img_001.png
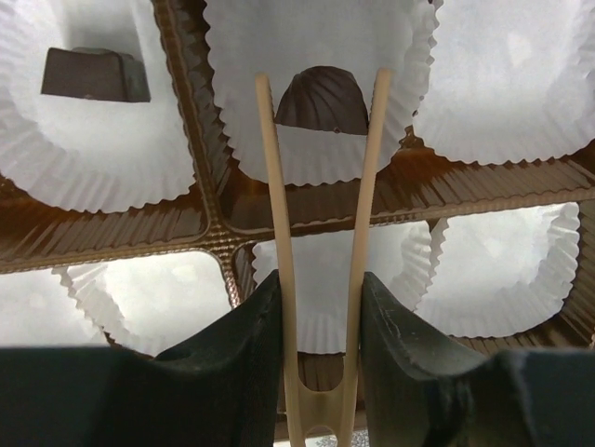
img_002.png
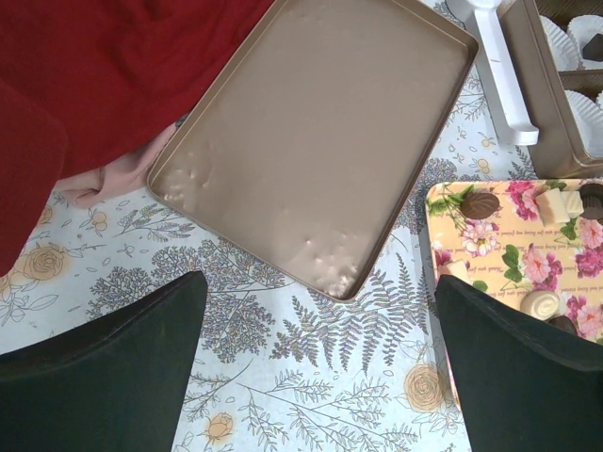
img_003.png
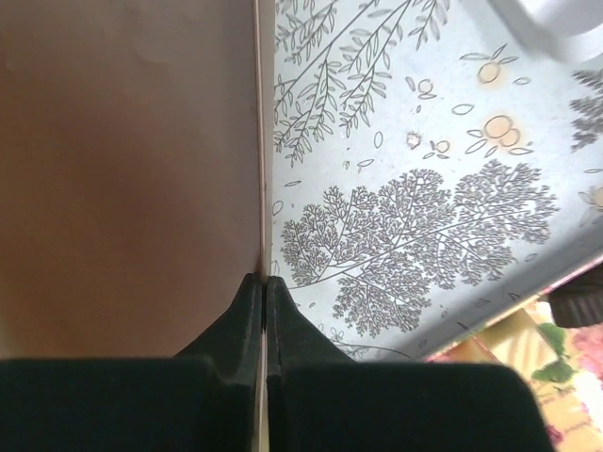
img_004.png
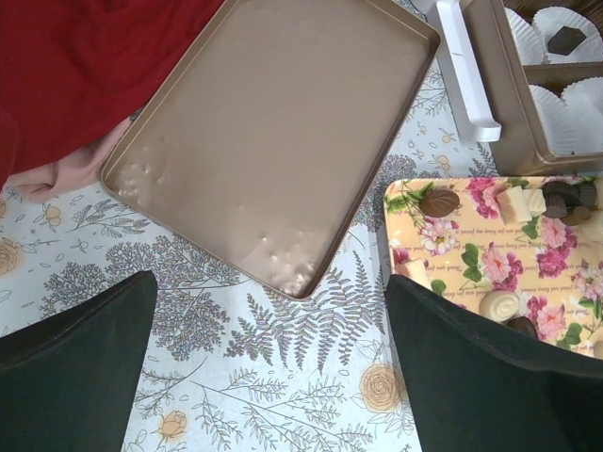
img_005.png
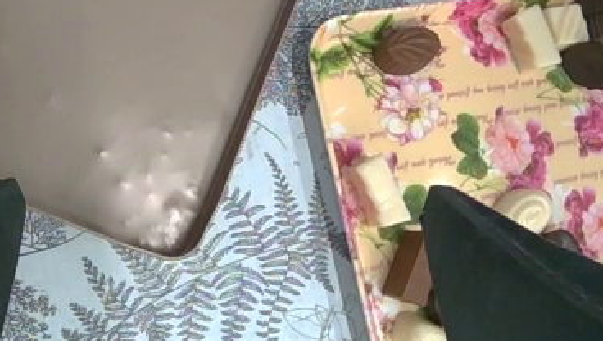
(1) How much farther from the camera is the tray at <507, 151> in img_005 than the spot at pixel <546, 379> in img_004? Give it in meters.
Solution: 0.343 m
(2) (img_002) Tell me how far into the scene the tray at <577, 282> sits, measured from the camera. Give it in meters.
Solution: around 0.381 m
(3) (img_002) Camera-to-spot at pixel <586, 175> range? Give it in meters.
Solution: around 0.392 m
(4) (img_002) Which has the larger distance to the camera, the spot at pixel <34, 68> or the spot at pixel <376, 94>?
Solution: the spot at pixel <376, 94>
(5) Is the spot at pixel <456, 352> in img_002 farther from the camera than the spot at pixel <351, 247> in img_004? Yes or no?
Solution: no
